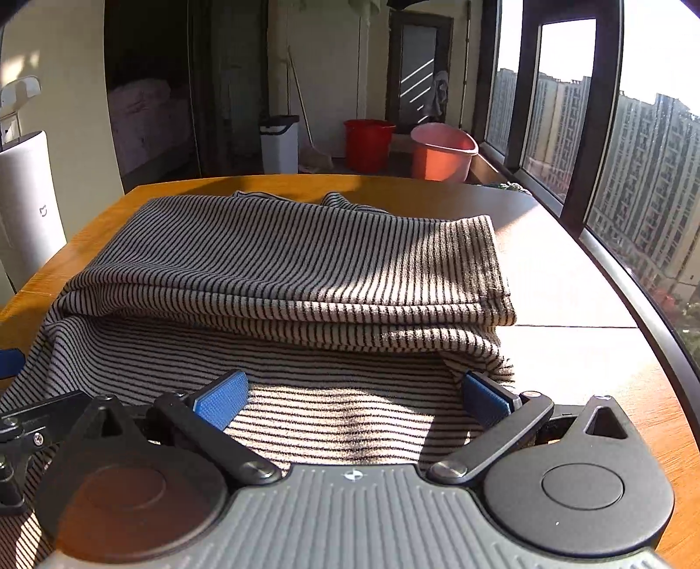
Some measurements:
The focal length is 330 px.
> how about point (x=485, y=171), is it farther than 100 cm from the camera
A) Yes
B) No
A)
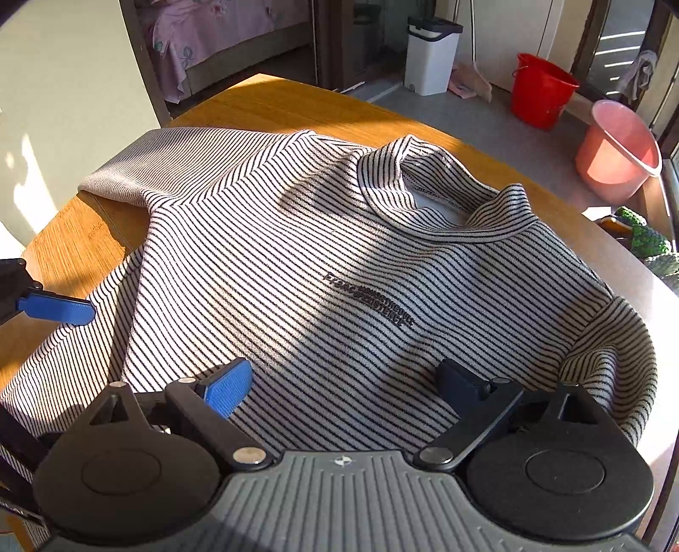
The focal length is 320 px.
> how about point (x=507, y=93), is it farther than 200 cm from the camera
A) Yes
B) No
B)
